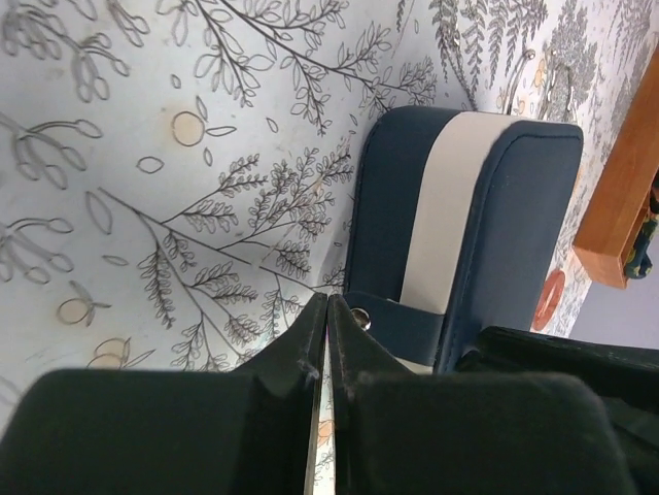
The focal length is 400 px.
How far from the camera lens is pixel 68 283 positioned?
96 mm

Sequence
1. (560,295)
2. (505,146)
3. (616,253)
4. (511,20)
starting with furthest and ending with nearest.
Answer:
(560,295)
(616,253)
(511,20)
(505,146)

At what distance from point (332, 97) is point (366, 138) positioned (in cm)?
2.5

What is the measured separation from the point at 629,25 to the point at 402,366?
44.1cm

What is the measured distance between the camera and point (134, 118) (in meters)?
0.10

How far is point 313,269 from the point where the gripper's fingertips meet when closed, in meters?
0.01

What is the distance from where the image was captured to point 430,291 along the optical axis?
0.461 ft

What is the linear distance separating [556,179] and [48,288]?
7.29 inches

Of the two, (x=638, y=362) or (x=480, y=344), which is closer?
(x=638, y=362)

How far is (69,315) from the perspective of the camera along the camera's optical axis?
0.325 feet

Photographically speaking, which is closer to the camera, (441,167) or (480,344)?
(441,167)

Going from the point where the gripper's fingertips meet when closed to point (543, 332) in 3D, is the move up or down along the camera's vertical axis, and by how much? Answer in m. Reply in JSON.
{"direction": "down", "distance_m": 0.085}

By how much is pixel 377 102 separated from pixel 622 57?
365mm

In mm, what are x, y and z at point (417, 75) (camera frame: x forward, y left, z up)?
(166, -36, 74)

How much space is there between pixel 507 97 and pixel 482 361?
0.16 m

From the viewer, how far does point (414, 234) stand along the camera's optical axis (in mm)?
141

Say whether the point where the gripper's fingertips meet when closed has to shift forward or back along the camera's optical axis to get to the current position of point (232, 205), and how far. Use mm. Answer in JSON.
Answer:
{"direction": "back", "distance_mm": 27}

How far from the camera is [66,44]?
8.2 cm

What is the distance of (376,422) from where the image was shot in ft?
0.11

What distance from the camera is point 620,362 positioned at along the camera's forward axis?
13.4 cm

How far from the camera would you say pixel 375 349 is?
9.3cm

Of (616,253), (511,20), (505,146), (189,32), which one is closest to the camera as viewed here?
(189,32)

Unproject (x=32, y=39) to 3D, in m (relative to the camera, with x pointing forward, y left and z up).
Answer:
(0.078, 0.059, 0.042)

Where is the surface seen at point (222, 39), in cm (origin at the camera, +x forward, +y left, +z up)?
(10.4, 2.9, 5.6)

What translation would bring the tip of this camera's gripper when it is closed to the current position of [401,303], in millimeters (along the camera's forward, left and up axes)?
(1, -30, 0)

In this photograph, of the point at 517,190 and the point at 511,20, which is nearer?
the point at 517,190

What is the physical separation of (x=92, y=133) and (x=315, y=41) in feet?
0.24
